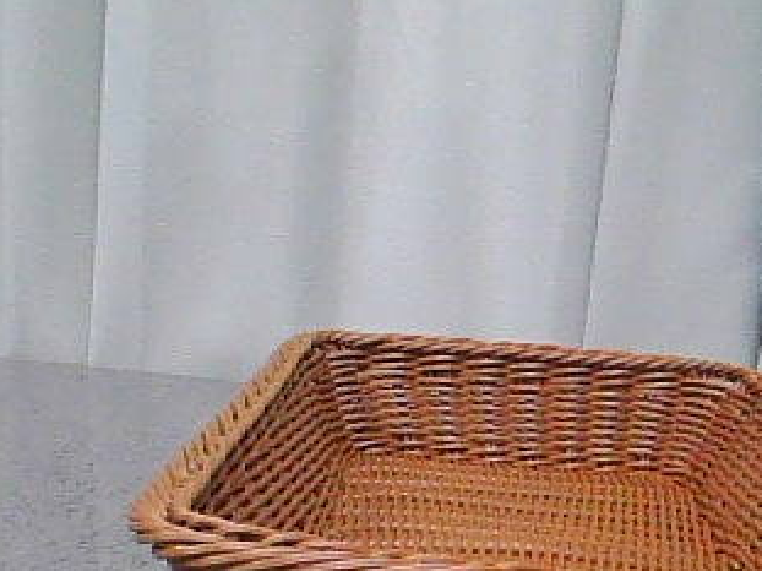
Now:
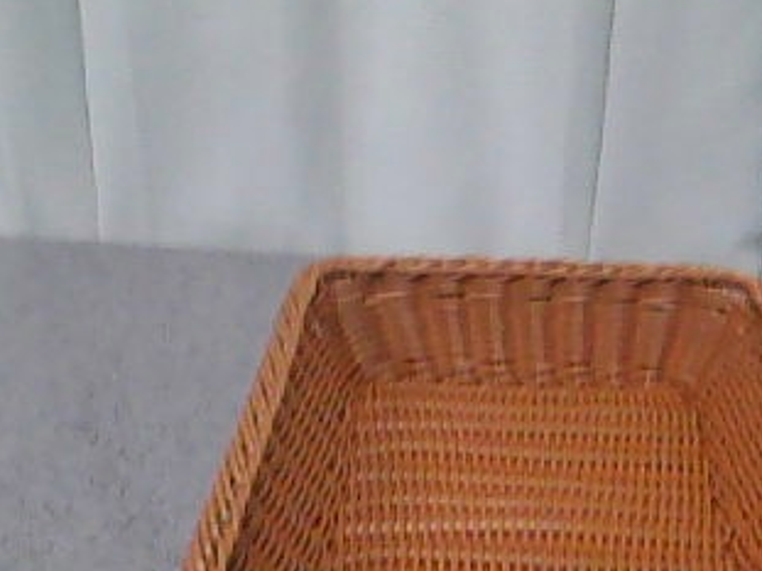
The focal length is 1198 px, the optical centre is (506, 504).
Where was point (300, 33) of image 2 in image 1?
[309, 170]
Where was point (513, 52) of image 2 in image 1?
[510, 198]
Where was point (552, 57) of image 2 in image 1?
[547, 204]
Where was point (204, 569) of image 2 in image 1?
[186, 474]
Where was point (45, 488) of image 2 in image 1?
[6, 507]
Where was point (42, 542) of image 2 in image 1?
out of view
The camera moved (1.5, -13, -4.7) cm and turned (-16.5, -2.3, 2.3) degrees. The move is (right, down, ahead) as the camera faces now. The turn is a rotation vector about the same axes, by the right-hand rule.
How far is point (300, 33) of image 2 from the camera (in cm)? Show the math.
Same point in image 1: (309, 170)
Lens distortion: small
Without the rotation = (309, 170) rotated by (16.5, 2.3, -2.3) degrees = (313, -234)
Disparity in y = -234 - 33 = -267 px
Pixels from centre = -234 - 504 = -738 px
Depth = (focal length * move down - pixels from centre * move ahead) / disparity = (1198 * (-13) - (-738) * (-4.7)) / (-267) = (-15574 - 3468.6) / (-267) = -19042.6 / (-267) = 71.3 cm
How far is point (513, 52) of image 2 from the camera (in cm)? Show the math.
Same point in image 1: (510, 198)
Lens distortion: small
Without the rotation = (510, 198) rotated by (16.5, 2.3, -2.3) degrees = (541, -212)
Disparity in y = -212 - 52 = -264 px
Pixels from centre = -212 - 504 = -716 px
Depth = (focal length * move down - pixels from centre * move ahead) / disparity = (1198 * (-13) - (-716) * (-4.7)) / (-264) = (-15574 - 3365.2) / (-264) = -18939.2 / (-264) = 71.7 cm
